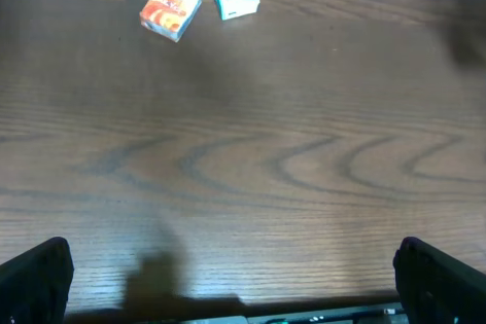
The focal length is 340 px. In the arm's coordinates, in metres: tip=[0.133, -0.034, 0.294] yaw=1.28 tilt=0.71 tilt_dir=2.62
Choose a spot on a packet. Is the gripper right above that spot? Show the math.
Packet: at (169, 10)
Going straight down, the gripper lands at: (177, 228)
Gap right in the image ≈ -0.022 m
Gap up in the image ≈ 0.263 m
Image right, in the arm's axes = (cos(yaw), sin(yaw)) = (cos(1.28), sin(1.28)) = (0.287, 0.958)
Image up, in the arm's axes = (-sin(yaw), cos(yaw)) = (-0.958, 0.287)
Move = gap right × image right + gap up × image up = -0.022 × (0.287, 0.958) + 0.263 × (-0.958, 0.287) = (-0.258, 0.054) m
New position = tip + move = (0.133, -0.034) + (-0.258, 0.054) = (-0.125, 0.020) m
Length of the move = √((-0.258)² + 0.054²) = 0.264 m
Lined up (within 0.02 m)? 0.264 ≥ 0.02, so no
